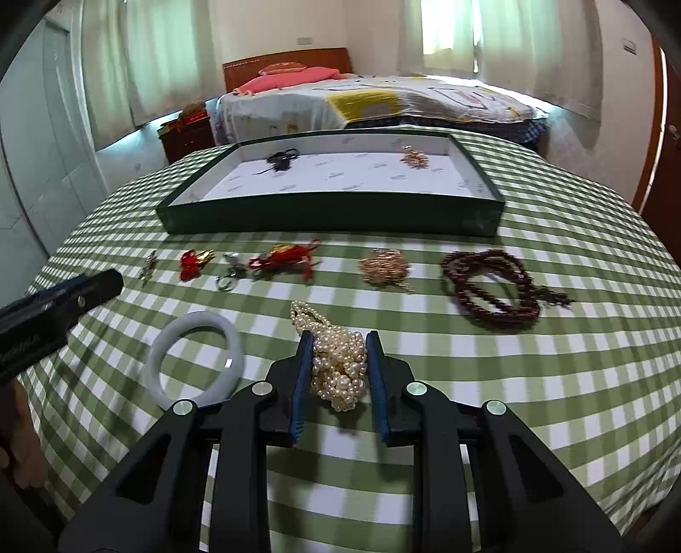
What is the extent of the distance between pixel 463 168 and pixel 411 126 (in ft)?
1.027

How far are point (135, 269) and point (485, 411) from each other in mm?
295

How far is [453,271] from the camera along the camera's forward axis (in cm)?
15.5

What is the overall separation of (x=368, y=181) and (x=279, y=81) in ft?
6.800

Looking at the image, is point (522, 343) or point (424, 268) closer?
point (522, 343)

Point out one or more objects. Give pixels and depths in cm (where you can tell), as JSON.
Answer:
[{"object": "green tray", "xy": [331, 215], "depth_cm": 20.2}, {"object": "white bangle", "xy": [195, 362]}]

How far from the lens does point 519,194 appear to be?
0.249 m

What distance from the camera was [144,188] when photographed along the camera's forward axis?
1.340 ft

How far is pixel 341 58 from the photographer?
84.71 inches

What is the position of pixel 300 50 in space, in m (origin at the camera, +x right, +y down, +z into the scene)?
(-0.406, -2.283, 1.921)

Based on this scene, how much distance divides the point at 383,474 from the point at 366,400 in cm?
3.8

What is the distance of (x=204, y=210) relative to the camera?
214mm

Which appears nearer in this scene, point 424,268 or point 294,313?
point 294,313

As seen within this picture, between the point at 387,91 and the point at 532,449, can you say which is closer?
the point at 532,449

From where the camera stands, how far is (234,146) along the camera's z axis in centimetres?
35.6

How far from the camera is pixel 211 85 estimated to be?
1681 millimetres

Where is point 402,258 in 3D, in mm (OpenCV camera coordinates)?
(41, -10, 170)

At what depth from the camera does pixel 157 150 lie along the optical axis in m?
1.834
